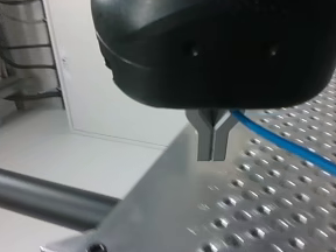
Which one is closer up, the surface at (322,218) or the surface at (127,169)?
surface at (322,218)
The surface at (223,248) — depth? Measure in centimetres. No need to be exact. Number only.
18
Estimate the distance between the camera and the surface at (73,116). Measure in centimetres. No need to be exact. Number only.
172
